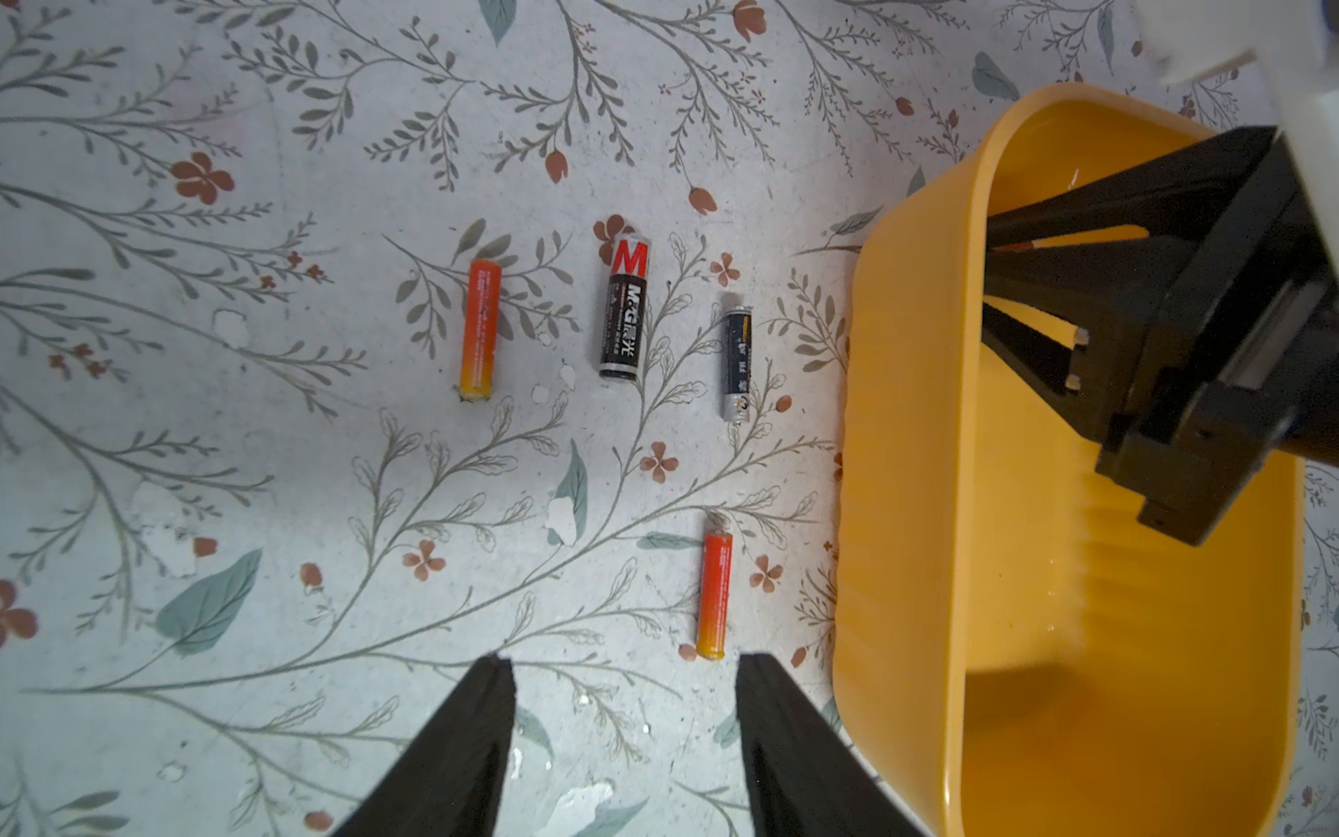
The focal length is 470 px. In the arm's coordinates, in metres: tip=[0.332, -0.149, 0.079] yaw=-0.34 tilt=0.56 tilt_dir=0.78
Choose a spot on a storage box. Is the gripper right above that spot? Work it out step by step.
Storage box: pixel (905, 434)
Where the gripper would land: (583, 569)
Error right in the picture ≈ 0.100 m
Error up in the picture ≈ 0.045 m
Picture right, in the arm's axes = (cos(yaw), sin(yaw)) = (cos(-0.34), sin(-0.34)) = (0.943, -0.333)
Picture up, in the arm's axes = (-sin(yaw), cos(yaw)) = (0.333, 0.943)
Move = error right × picture right + error up × picture up = 0.100 × (0.943, -0.333) + 0.045 × (0.333, 0.943) = (0.109, 0.009) m
Target = tip + move = (0.332, -0.149) + (0.109, 0.009) = (0.441, -0.140) m
Distance to move = √(0.109² + 0.009²) = 0.109 m
Lined up (within 0.02 m)? 0.109 ≥ 0.02, so no
